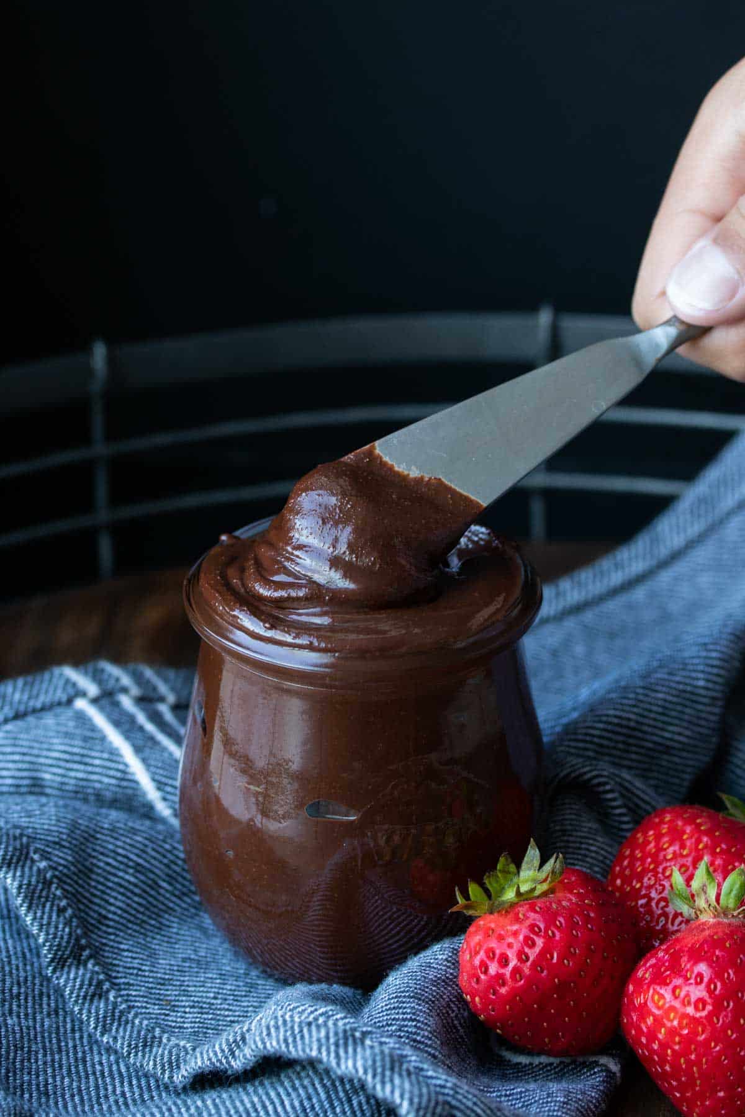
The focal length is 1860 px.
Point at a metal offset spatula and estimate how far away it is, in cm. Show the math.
Location: (529, 413)
Opposite edges: (406, 471), (704, 326)
Span in the image = sqrt((704 - 406)^2 + (471 - 326)^2) = 331 px
True span ≈ 6.4 cm
Depth = focal length * true span / span in the image = 1860 * 6.4 / 331 = 36.0 cm
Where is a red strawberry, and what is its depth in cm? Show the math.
Location: (546, 955)
Opposite edges: (506, 854), (575, 1054)
Span in the image = sqrt((575 - 506)^2 + (1054 - 854)^2) = 212 px
True span ≈ 3.8 cm
Depth = focal length * true span / span in the image = 1860 * 3.8 / 212 = 33.3 cm
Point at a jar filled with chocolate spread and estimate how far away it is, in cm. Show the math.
Location: (357, 720)
Opposite edges: (317, 978), (388, 465)
Span in the image = sqrt((388 - 317)^2 + (978 - 465)^2) = 518 px
True span ≈ 9.8 cm
Depth = focal length * true span / span in the image = 1860 * 9.8 / 518 = 35.2 cm
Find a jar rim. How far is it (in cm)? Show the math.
Location: (351, 660)
Opposite edges: (194, 627), (522, 633)
Span in the image = sqrt((522 - 194)^2 + (633 - 627)^2) = 328 px
True span ≈ 6.0 cm
Depth = focal length * true span / span in the image = 1860 * 6.0 / 328 = 34.0 cm
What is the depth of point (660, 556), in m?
0.509
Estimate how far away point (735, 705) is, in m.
0.451
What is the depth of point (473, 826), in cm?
35.6
